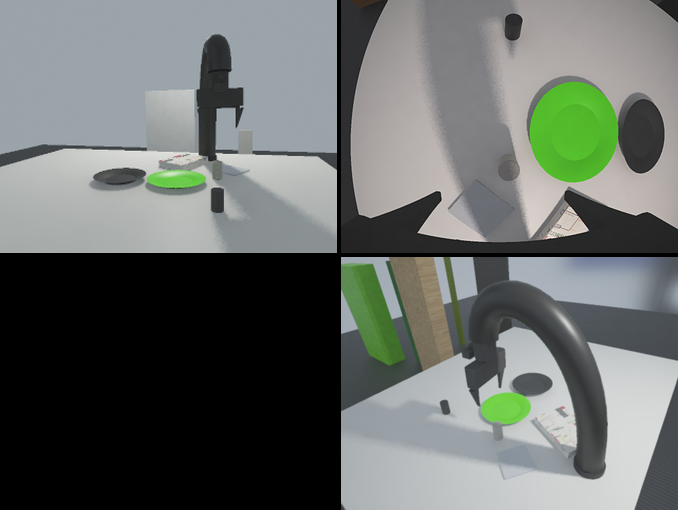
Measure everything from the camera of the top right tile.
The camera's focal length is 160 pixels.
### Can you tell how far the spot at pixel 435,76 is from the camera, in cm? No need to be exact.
I'd estimate 30 centimeters.

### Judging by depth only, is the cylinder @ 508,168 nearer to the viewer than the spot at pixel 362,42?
Yes.

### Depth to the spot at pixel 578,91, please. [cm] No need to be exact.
Roughly 29 centimeters from the viewpoint.

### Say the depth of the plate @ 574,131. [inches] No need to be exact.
Looks like 12 inches.

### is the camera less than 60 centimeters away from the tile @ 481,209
Yes.

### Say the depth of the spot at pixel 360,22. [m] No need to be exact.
Close to 1.00 meters.

